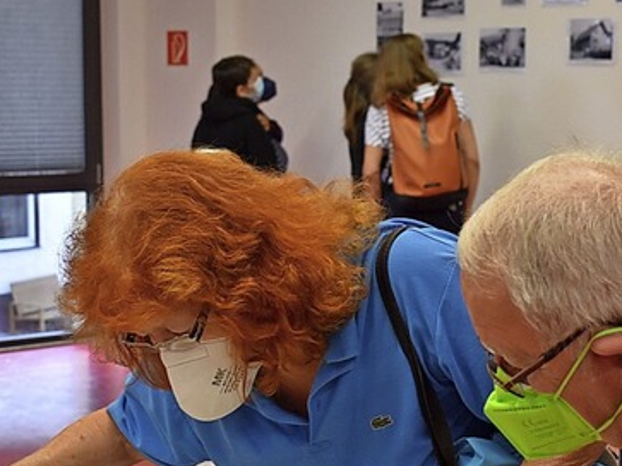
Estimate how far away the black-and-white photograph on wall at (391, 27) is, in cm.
923.4
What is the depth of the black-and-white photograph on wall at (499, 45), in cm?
864.1
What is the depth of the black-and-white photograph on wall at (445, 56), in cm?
896.1
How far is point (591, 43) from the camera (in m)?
8.133
